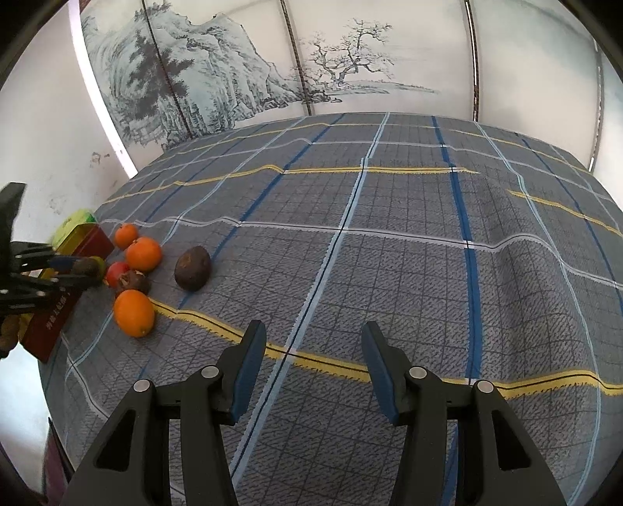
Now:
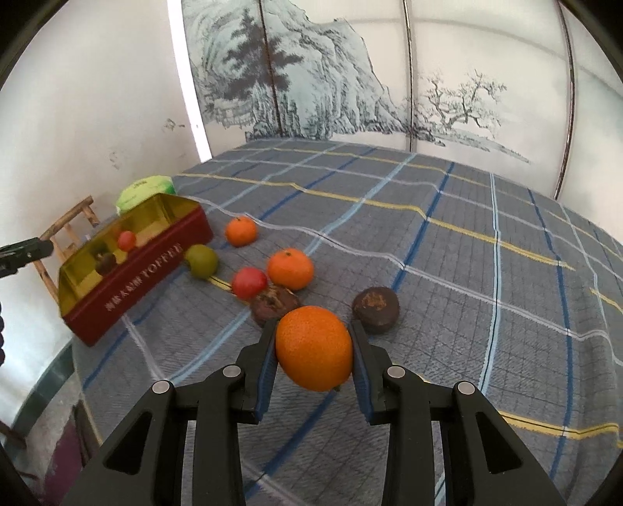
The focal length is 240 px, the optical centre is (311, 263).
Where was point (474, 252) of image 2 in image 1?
[327, 187]
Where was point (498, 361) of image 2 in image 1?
[328, 296]
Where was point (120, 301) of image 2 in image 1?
[55, 319]
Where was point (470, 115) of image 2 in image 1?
[359, 63]
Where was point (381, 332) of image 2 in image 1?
[198, 288]
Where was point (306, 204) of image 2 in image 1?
[181, 196]
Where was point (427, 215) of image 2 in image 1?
[285, 168]
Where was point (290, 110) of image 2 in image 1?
[193, 112]
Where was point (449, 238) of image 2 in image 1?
[302, 182]
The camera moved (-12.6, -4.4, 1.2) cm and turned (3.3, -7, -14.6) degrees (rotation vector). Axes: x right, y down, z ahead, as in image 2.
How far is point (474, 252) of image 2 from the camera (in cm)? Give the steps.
Match in image 1: (327, 187)
Lens distortion: too large to triangulate
Depth ≈ 23.2 cm
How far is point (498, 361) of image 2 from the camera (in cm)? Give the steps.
Match in image 1: (328, 296)
Lens distortion: too large to triangulate
Depth ≈ 13.6 cm
